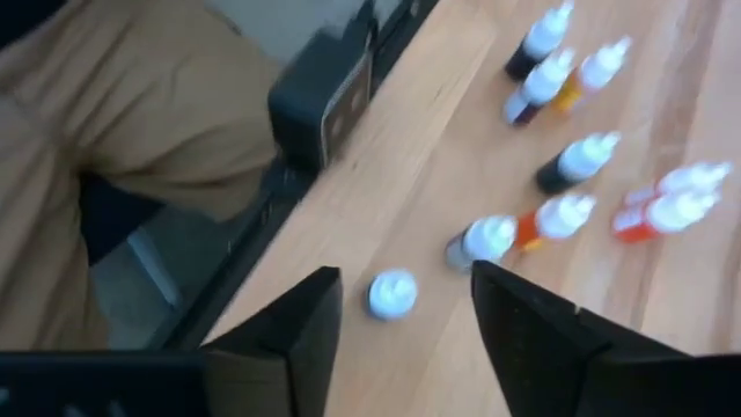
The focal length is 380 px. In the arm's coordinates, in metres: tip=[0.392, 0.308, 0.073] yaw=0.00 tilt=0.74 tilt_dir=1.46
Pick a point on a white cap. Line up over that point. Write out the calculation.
White cap: pixel (391, 293)
Going straight down, the gripper lands at: (391, 292)
Error right in the image ≈ 0.001 m
Error up in the image ≈ 0.000 m
Image right, in the arm's axes = (cos(yaw), sin(yaw)) = (cos(0.00), sin(0.00)) = (1.000, 0.000)
Image up, in the arm's axes = (-sin(yaw), cos(yaw)) = (0.000, 1.000)
Move = error right × image right + error up × image up = 0.001 × (1.000, 0.000) + 0.000 × (0.000, 1.000) = (0.001, 0.000) m
New position = tip + move = (0.392, 0.308) + (0.001, 0.000) = (0.393, 0.308) m
Length of the move = √(0.001² + 0.000²) = 0.001 m
Lined up already (within 0.02 m)? 0.001 < 0.02, so yes
